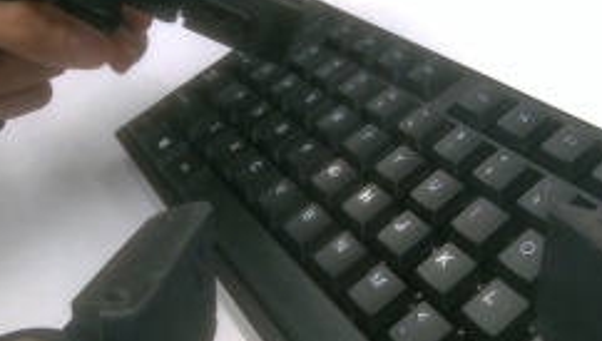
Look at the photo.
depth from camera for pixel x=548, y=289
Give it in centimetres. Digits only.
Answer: 8.9
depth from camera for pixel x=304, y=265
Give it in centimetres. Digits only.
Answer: 17.9
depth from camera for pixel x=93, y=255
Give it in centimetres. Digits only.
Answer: 23.6
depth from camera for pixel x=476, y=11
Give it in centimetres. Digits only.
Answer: 27.6
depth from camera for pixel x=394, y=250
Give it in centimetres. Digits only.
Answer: 16.4
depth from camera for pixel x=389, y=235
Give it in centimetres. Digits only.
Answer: 16.9
